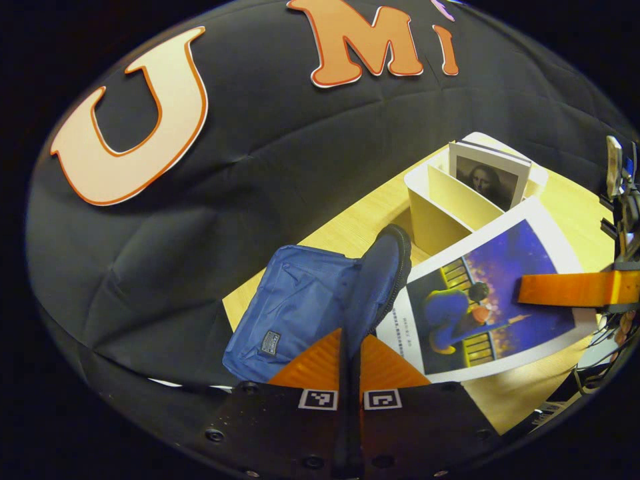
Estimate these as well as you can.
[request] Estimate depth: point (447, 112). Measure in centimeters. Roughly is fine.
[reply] Roughly 53 centimeters.
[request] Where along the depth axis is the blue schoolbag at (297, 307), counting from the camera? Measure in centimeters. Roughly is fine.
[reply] Depth: 36 centimeters.
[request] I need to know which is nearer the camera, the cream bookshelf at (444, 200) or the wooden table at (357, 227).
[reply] The cream bookshelf is in front.
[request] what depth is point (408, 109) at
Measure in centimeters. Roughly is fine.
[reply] It's about 45 centimeters away.
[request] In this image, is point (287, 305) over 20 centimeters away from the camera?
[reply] Yep.
